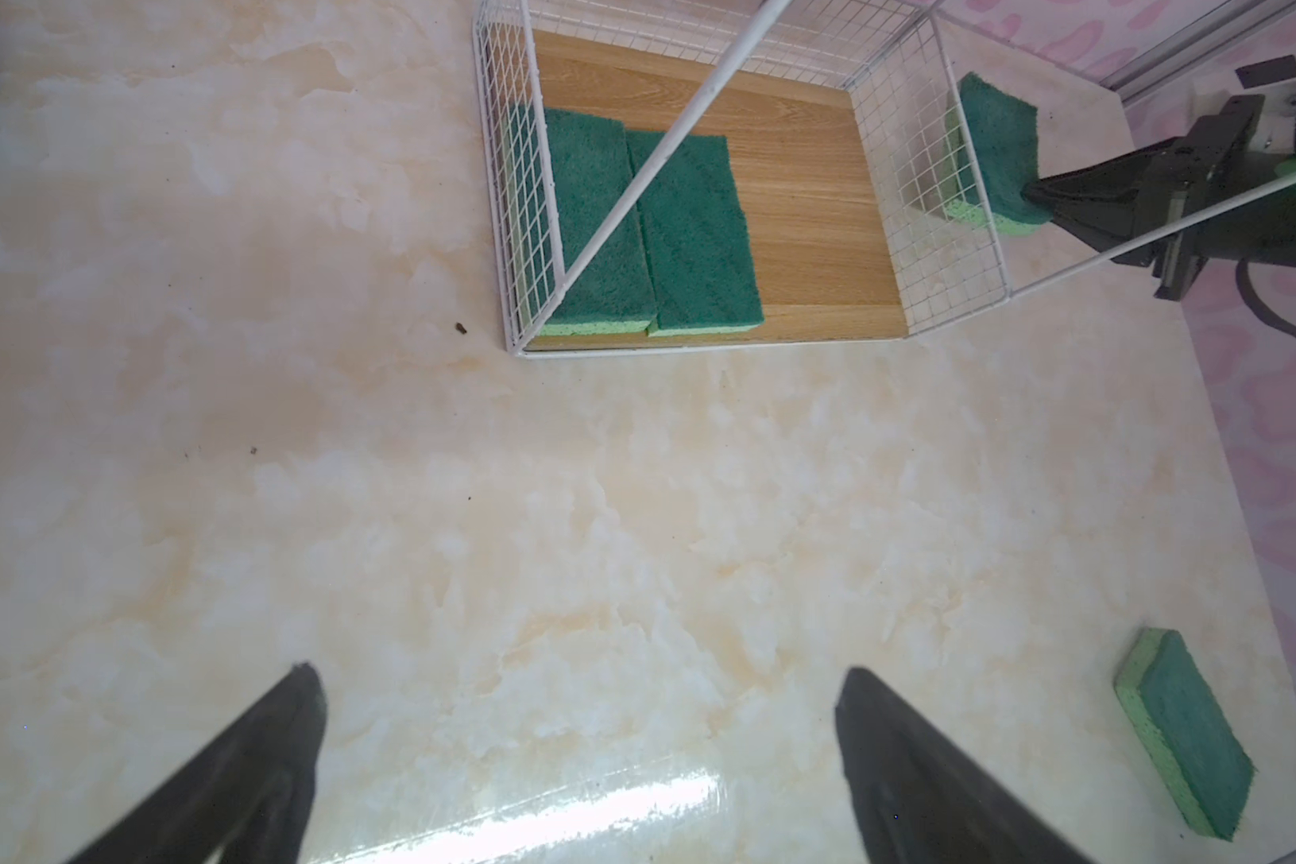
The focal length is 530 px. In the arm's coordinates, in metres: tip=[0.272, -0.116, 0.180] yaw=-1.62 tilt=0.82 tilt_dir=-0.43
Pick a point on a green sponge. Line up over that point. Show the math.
Green sponge: pixel (694, 226)
Going straight down, the gripper lands at: (446, 608)
Offset right in the picture ≈ 0.122 m
Offset up in the picture ≈ 0.192 m
Picture right, in the arm's axes = (cos(yaw), sin(yaw)) = (cos(-1.62), sin(-1.62)) = (-0.049, -0.999)
Picture up, in the arm's axes = (-sin(yaw), cos(yaw)) = (0.999, -0.049)
Move = offset right × picture right + offset up × picture up = 0.122 × (-0.049, -0.999) + 0.192 × (0.999, -0.049) = (0.186, -0.131) m
New position = tip + move = (0.272, -0.116) + (0.186, -0.131) = (0.458, -0.247) m
Length of the move = √(0.186² + (-0.131)²) = 0.228 m
Lined up already (within 0.02 m)? 0.228 ≥ 0.02, so no
